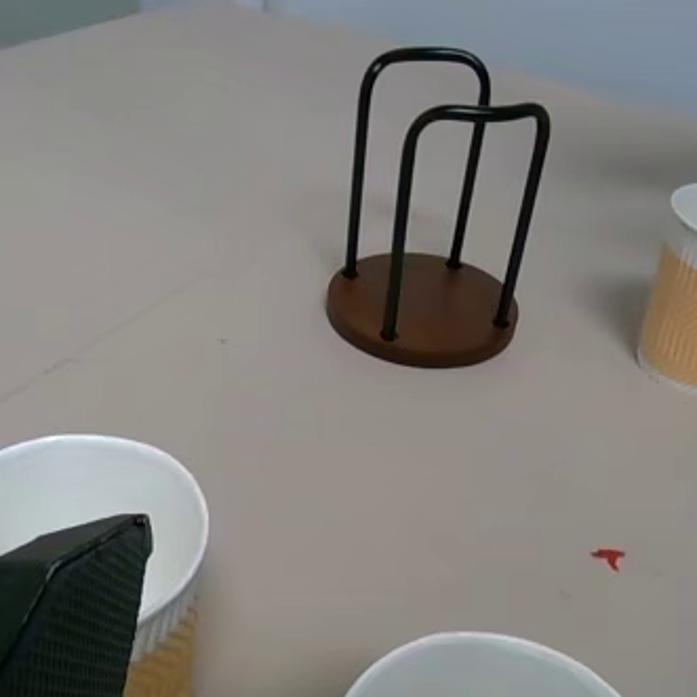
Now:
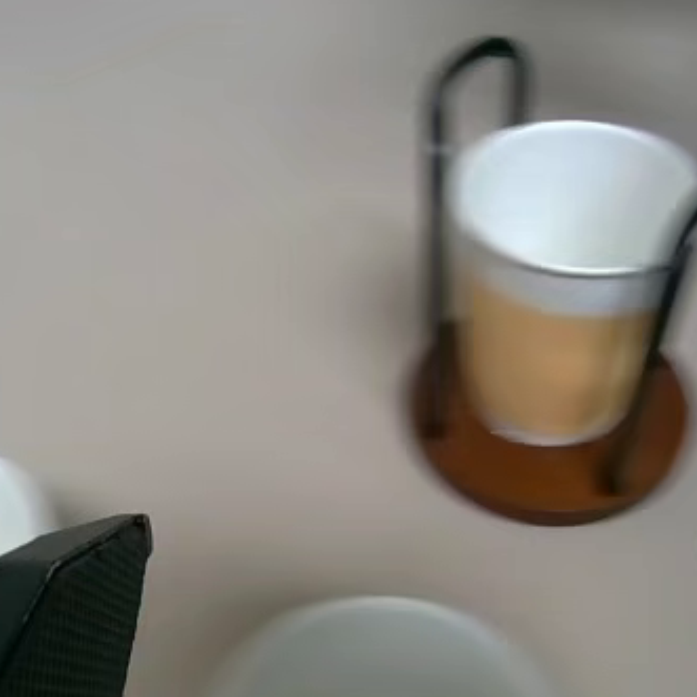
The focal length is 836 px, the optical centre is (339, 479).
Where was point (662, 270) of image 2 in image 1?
moved
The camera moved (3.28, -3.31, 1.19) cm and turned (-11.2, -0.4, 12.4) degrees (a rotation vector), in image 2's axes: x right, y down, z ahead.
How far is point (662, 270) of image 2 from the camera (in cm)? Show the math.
Same point in image 1: it moved, so can't triangulate
Depth by eye ≈ 22.5 cm
